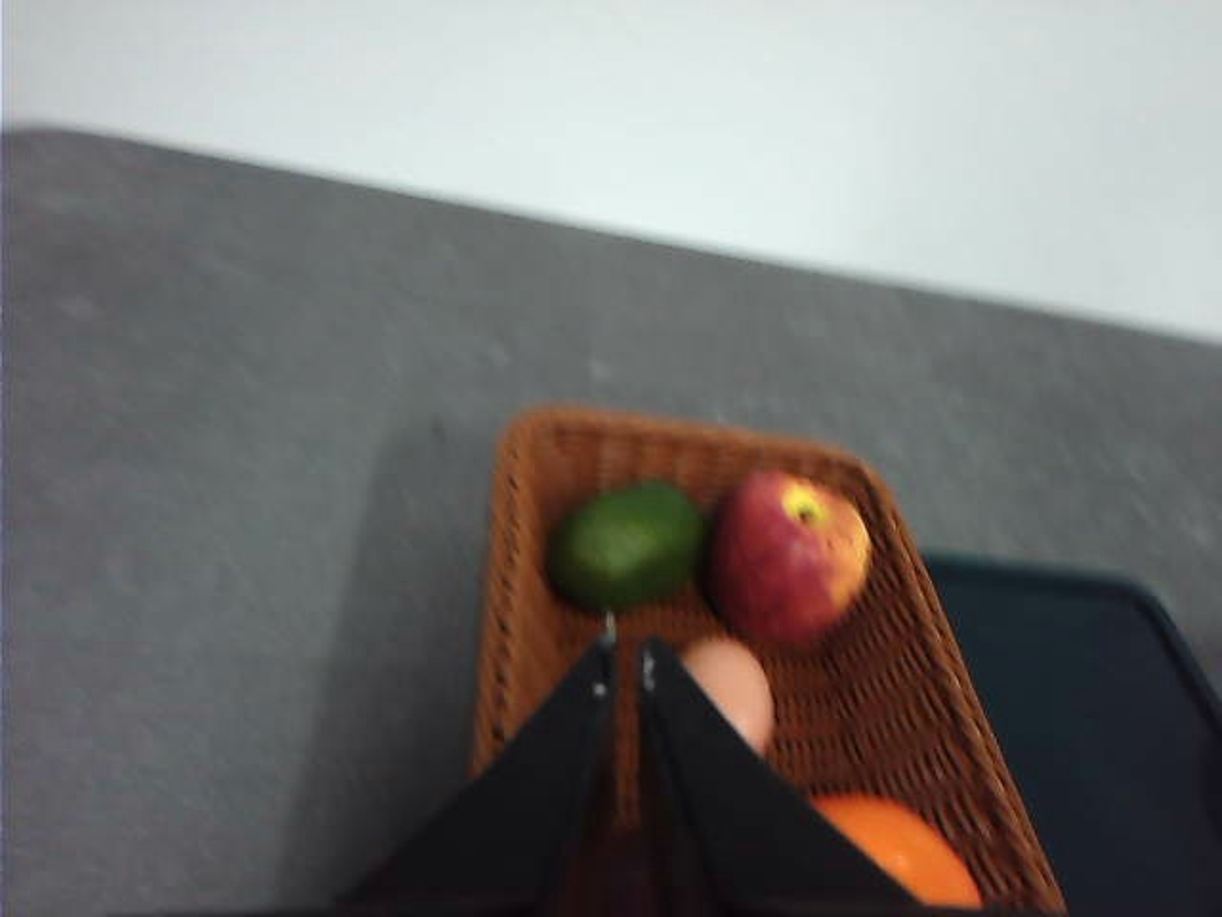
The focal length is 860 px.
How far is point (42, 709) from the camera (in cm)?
32.5
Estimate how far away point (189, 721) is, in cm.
33.5
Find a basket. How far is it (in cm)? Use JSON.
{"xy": [881, 715], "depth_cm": 37.5}
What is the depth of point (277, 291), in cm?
55.0
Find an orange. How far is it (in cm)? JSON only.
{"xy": [888, 831], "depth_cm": 29.2}
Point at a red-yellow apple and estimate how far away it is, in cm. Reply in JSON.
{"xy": [791, 543], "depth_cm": 37.3}
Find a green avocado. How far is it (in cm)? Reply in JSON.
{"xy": [625, 549], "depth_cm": 37.3}
